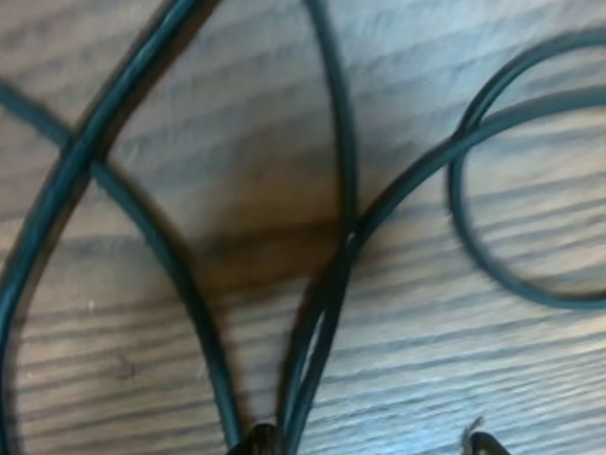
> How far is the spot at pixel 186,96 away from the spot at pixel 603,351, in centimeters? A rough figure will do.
11 cm
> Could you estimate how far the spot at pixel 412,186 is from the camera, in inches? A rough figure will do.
5 in
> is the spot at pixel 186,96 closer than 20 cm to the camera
yes
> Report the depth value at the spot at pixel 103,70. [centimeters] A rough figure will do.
12 cm
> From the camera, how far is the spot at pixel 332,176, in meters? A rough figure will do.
0.12 m
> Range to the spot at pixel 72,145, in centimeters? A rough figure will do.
12 cm
